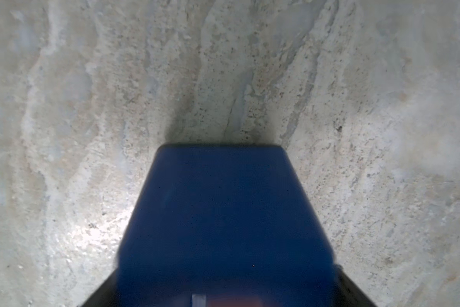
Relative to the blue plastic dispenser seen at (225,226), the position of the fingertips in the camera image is lower.
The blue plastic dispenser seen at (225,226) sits 3 centimetres from the gripper's fingertips.
